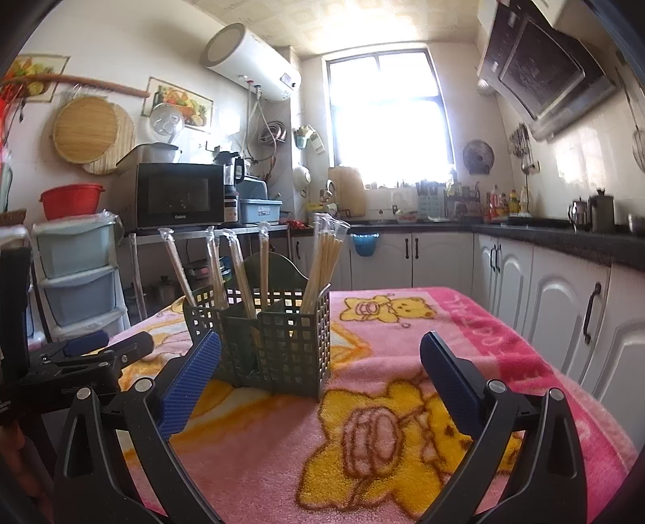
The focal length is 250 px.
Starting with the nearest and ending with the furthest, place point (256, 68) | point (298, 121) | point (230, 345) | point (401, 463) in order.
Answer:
1. point (401, 463)
2. point (230, 345)
3. point (256, 68)
4. point (298, 121)

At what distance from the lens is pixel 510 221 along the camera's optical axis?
86.8cm

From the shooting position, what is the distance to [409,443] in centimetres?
17.2

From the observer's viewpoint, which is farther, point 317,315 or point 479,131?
point 479,131

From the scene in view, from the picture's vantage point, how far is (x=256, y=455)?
168 mm

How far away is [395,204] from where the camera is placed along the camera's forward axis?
201.7 centimetres

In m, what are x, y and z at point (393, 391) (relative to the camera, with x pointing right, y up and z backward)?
(0.085, -0.147, -0.253)

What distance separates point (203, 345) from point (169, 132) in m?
1.487

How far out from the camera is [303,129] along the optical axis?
200.3 cm

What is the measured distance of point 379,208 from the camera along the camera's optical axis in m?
2.082

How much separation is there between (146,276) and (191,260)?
1.114 ft

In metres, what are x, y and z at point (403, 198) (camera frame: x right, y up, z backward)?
(0.713, 0.573, -1.985)

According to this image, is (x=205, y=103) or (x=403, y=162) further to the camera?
(x=403, y=162)

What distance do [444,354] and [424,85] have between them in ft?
8.834

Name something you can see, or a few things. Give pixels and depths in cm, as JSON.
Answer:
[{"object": "green utensil basket", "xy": [278, 342], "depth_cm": 25.3}, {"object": "blanket-covered desk", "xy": [404, 463], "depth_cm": 14.9}]

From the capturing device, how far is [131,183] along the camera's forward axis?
0.722 meters

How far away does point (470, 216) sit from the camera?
1.574 m

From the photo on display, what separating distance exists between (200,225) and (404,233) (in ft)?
3.866
